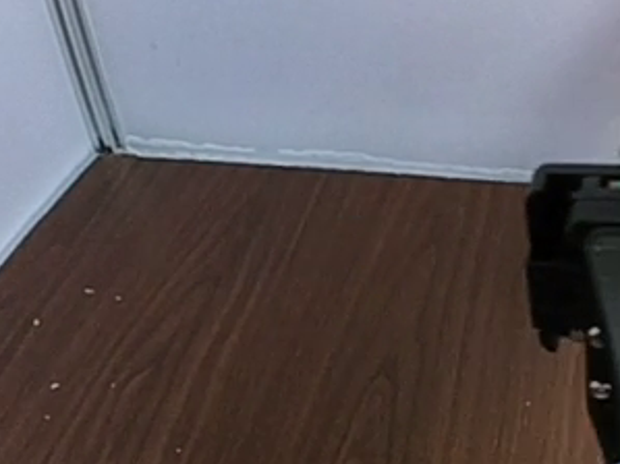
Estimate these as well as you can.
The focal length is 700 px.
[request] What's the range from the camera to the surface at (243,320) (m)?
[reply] 0.578 meters
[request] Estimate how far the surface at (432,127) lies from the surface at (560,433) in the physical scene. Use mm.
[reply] 383 millimeters
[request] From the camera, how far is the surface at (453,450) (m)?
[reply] 0.448 meters
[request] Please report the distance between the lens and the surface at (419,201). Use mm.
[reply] 666 millimeters
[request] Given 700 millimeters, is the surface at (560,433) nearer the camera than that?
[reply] yes
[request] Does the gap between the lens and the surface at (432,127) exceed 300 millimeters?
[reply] yes
